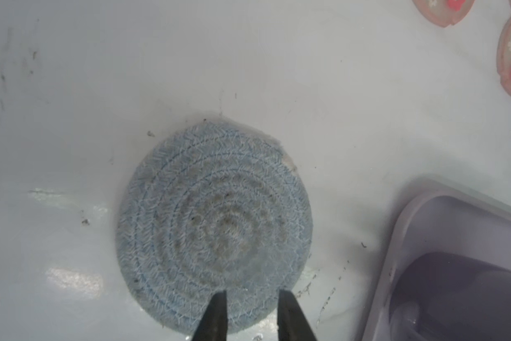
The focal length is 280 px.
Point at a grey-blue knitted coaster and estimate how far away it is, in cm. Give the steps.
Pixel: (214, 227)
Opposite edges: (171, 134), (254, 325)
Size in the image = √((254 − 171)² + (325 − 134)²) = 208 px
True size ≈ 11.4 cm
Distance from the camera = focal length × true size / size in the image = 280 × 11.4 / 208 = 15.3 cm
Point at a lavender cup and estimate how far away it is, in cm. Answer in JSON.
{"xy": [505, 317], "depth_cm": 13.7}
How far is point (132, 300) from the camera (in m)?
0.141
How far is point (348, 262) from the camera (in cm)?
18.0
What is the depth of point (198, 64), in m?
0.143
